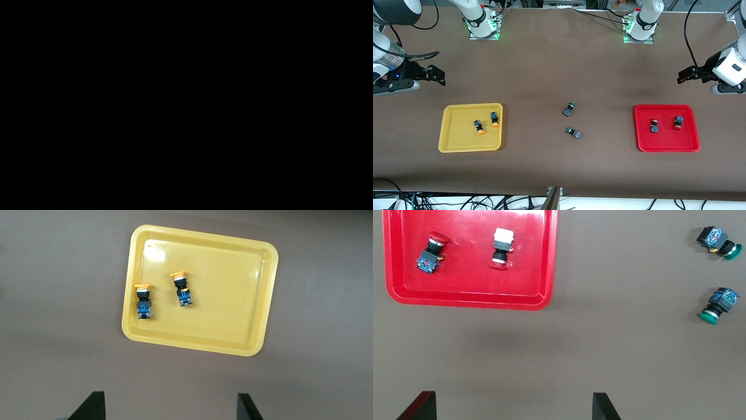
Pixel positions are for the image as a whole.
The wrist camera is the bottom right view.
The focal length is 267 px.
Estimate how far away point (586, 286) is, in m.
0.568
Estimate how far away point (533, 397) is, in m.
0.617
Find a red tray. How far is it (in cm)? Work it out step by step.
Location: (469, 277)
Edge pixels: (383, 232), (556, 244)
Apparent size = sqrt((556 - 383)^2 + (244 - 232)^2) = 173 px
Real size ≈ 33.3 cm
Depth = focal length * real size / apparent size = 267 * 33.3 / 173 = 51.4 cm
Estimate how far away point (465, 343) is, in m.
0.585
